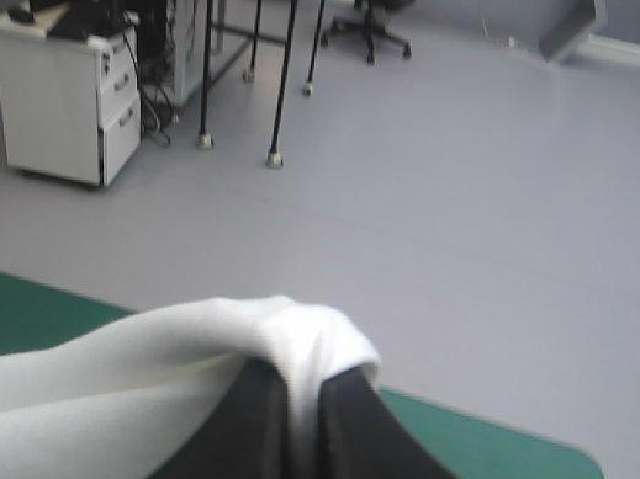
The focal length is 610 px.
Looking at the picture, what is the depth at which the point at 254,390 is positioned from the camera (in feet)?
0.309

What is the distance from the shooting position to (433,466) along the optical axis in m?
0.077

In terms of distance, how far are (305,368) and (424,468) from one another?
0.030 m

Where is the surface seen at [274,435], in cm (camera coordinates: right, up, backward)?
(-0.6, -2.6, -8.3)

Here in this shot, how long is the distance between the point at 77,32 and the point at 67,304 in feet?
4.974

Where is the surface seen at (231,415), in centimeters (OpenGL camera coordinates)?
(-1.3, -2.5, -8.7)

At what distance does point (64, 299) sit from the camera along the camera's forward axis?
2.824ft

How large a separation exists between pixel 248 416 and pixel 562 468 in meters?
0.804

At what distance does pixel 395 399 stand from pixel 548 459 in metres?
0.197

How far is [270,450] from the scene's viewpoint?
80 mm

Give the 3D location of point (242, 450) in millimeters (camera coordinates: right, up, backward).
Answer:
(-10, -27, -79)

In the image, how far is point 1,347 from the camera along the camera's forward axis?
30.45 inches

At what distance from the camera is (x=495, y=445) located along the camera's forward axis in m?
0.792

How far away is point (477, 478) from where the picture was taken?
74.8 cm

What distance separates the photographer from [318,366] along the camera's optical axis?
10.3 centimetres

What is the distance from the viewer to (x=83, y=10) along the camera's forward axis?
2097 millimetres
